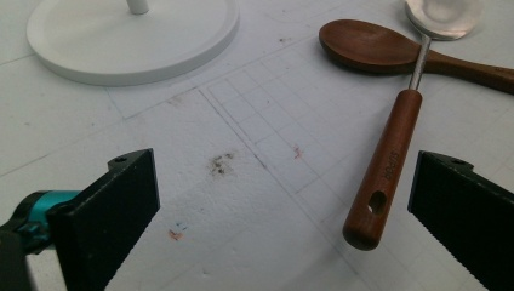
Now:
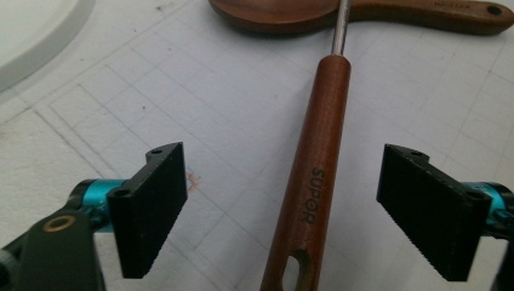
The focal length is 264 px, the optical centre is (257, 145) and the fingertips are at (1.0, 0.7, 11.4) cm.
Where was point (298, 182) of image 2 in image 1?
[380, 156]
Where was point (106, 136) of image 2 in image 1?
[242, 114]
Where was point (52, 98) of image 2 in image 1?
[209, 84]
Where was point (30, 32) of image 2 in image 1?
[202, 42]
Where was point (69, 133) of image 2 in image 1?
[219, 107]
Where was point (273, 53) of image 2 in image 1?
[360, 84]
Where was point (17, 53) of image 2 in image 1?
[194, 54]
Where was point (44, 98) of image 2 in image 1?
[204, 83]
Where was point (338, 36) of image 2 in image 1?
[415, 79]
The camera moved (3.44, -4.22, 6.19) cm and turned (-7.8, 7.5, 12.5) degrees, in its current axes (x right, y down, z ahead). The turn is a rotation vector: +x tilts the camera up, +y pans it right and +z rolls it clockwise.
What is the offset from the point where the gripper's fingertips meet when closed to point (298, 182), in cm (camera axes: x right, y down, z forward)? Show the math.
In image 1: (380, 156)
Lens distortion: small
Corrected for the turn = (380, 156) rotated by (7.8, -7.5, -12.5) degrees = (337, 98)
Disparity in y = 98 - 182 = -84 px
Pixels from centre = 98 - 145 = -47 px
Depth = (focal length · move down - pixels from centre · move ahead) / disparity = (264 · (-4.22) - (-47) · 6.19) / (-84) = (-1114.08 - (-290.93)) / (-84) = -823.15 / (-84) = 9.8 cm
Right of the camera = (x - centre x) · depth / focal length = (298 - 257) · 9.8 / 264 = 1.5 cm
Down from the camera = (y - centre y) · depth / focal length = (182 - 145) · 9.8 / 264 = 1.4 cm
From the fingertips = (right, down, depth) - fingertips = (1.5, 1.4, 9.8) - (1.0, 0.7, 11.4) = (0.5, 0.7, -1.6) cm
Between the fingers? yes
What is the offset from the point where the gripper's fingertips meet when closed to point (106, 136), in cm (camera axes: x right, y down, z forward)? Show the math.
In image 1: (242, 114)
Lens distortion: small
Corrected for the turn = (242, 114) rotated by (7.8, -7.5, -12.5) degrees = (196, 84)
Disparity in x = 196 - 106 = 90 px
Pixels from centre = 196 - 257 = -61 px
Depth = (focal length · move right - pixels from centre · move ahead) / disparity = (264 · 3.44 - (-61) · 6.19) / 90 = (908.16 - (-377.59)) / 90 = 1285.75 / 90 = 14.3 cm
Right of the camera = (x - centre x) · depth / focal length = (106 - 257) · 14.3 / 264 = -8.2 cm
Down from the camera = (y - centre y) · depth / focal length = (136 - 145) · 14.3 / 264 = -0.5 cm
From the fingertips = (right, down, depth) - fingertips = (-8.2, -0.5, 14.3) - (1.0, 0.7, 11.4) = (-9.2, -1.2, 2.9) cm
Between the fingers? no
